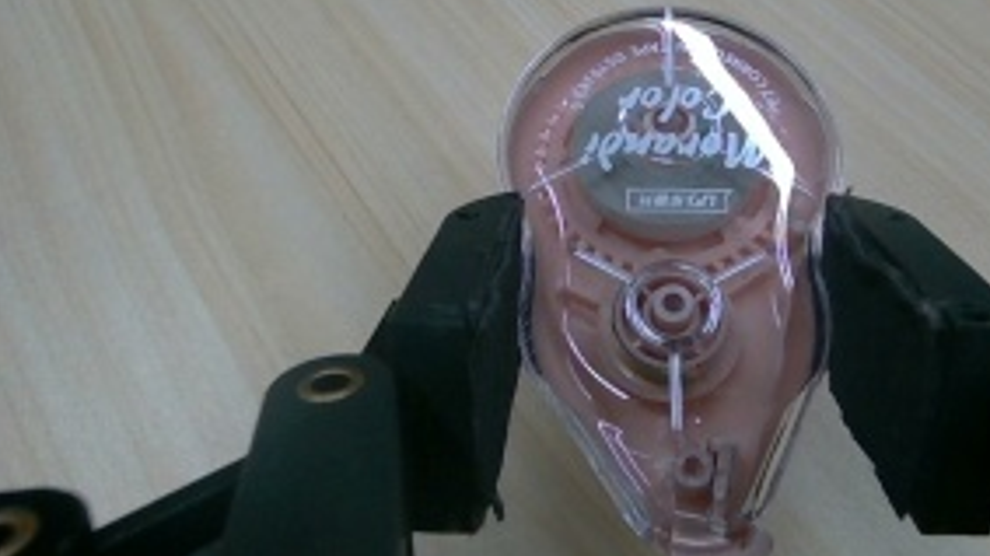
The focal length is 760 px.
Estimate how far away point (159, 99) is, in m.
0.176
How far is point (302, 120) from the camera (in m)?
0.175
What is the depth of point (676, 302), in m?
0.085
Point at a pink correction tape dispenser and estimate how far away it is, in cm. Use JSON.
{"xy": [666, 145], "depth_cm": 9.4}
